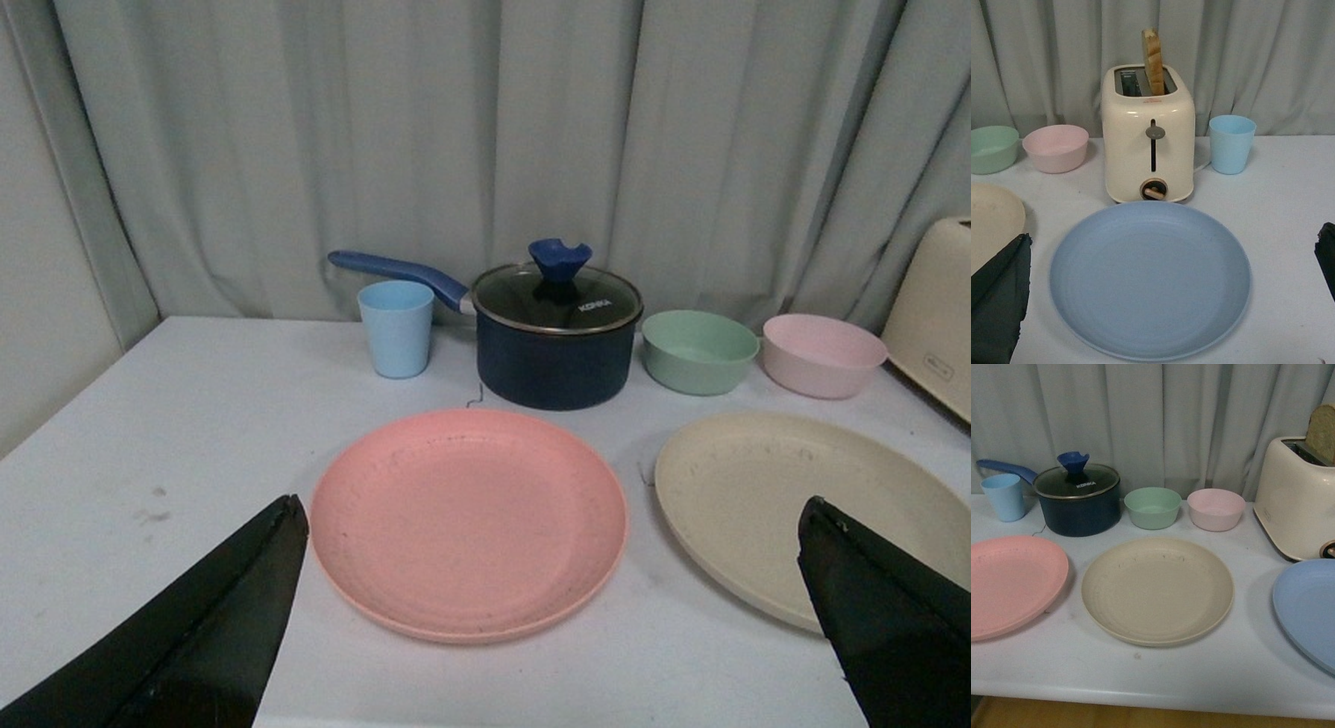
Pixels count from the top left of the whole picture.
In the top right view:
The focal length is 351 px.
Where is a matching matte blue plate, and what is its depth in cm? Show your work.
Position in the image: (1148, 278)
Edges: (1049, 281), (1251, 281)
Span in pixels = 1251 - 1049 = 202 px
Real span: about 22.0 cm
Distance from the camera = focal length * real span / span in pixels = 351 * 22.0 / 202 = 38.2 cm
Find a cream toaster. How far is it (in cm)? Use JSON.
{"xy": [1148, 140], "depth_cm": 46.5}
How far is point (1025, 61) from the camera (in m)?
0.64
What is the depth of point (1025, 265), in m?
0.10
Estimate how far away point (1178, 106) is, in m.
0.46
